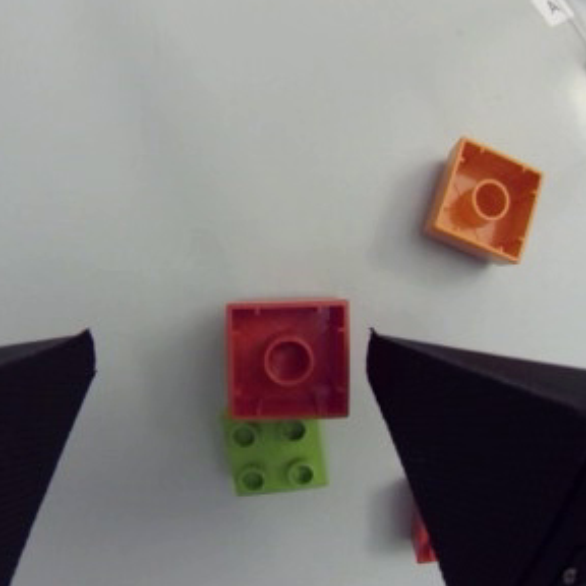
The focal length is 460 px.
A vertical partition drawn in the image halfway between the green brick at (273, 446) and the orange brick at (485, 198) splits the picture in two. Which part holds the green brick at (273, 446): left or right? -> Left.
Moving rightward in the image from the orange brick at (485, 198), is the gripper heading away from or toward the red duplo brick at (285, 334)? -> Away from.
